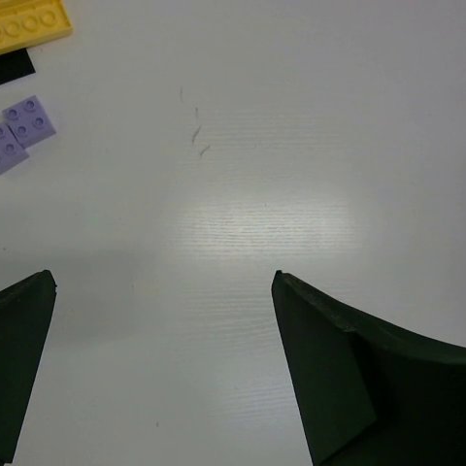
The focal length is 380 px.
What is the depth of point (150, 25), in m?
0.35
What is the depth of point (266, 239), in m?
0.36
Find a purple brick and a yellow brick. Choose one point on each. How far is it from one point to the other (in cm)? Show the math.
Purple brick: pixel (27, 118), depth: about 32.0 cm
Yellow brick: pixel (30, 23), depth: about 33.0 cm
Difference in the image plane: about 8.7 cm
Depth difference = 33.0 - 32.0 = 1.0 cm
Straight-line distance = sqrt(difference in the image plane^2 + depth difference^2) = sqrt(8.7^2 + 1.0^2) = 8.8 cm
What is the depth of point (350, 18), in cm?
37.6
